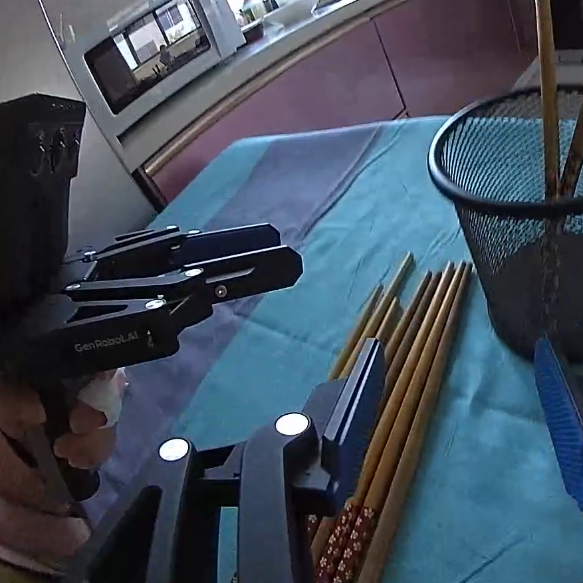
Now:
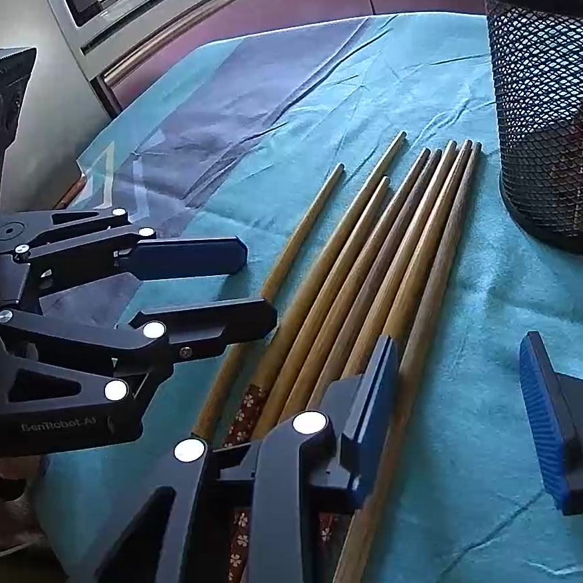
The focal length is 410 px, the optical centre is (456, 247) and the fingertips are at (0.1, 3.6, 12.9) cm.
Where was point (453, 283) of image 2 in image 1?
[444, 390]
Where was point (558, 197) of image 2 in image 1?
[529, 319]
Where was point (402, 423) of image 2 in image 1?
[401, 497]
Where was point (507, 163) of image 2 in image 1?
[488, 290]
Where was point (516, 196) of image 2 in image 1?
[497, 315]
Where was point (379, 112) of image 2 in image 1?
[391, 231]
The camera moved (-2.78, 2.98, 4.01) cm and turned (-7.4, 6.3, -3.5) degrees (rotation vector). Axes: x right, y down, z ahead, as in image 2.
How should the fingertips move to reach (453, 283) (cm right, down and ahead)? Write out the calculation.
Same point in image 1: (444, 390)
Lens distortion: small
With the camera's turn undone = (444, 390) rotated by (7.4, -6.3, 3.5) degrees = (393, 332)
Disparity in x = 393 - 453 = -60 px
Pixels from centre = 393 - 456 = -63 px
Depth = (focal length * move right - pixels from centre * move ahead) / disparity = (410 * (-2.78) - (-63) * 4.01) / (-60) = (-1139.8 - (-252.63)) / (-60) = -887.17 / (-60) = 14.8 cm
Right of the camera = (x - centre x) * depth / focal length = (453 - 456) * 14.8 / 410 = -0.1 cm
Down from the camera = (y - centre y) * depth / focal length = (283 - 247) * 14.8 / 410 = 1.3 cm
Offset = (right, down, depth) - fingertips = (-0.1, 1.3, 14.8) - (0.1, 3.6, 12.9) = (-0.2, -2.3, 1.9) cm
Is that point where the fingertips would close? no
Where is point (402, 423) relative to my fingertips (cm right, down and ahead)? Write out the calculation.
Same point in image 1: (401, 497)
Lens distortion: too large to triangulate
Depth by eye ~ 11.9 cm
Right of the camera ~ -1.7 cm
Down from the camera ~ 5.5 cm
Offset = (right, down, depth) - fingertips = (-1.7, 5.5, 11.9) - (0.1, 3.6, 12.9) = (-1.8, 1.9, -1.0) cm
Is that point where the fingertips would close? maybe
